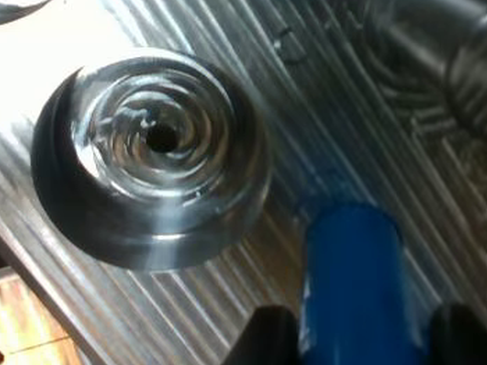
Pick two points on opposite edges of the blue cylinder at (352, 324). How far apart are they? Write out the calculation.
Physical size ≈ 1.4 cm
Edge pixels: (301, 324), (415, 324)
Size in the image = 415 − 301 = 114 px
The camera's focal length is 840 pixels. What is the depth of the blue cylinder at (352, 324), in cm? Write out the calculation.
Depth = focal length × physical size ÷ size in the image = 840 × 1.4 ÷ 114 = 10.3 cm
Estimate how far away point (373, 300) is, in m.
0.11
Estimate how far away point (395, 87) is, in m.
0.15
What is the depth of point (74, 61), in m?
0.14
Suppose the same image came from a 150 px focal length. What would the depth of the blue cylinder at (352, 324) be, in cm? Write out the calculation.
Depth = focal length × physical size ÷ size in the image = 150 × 1.4 ÷ 114 = 1.8 cm
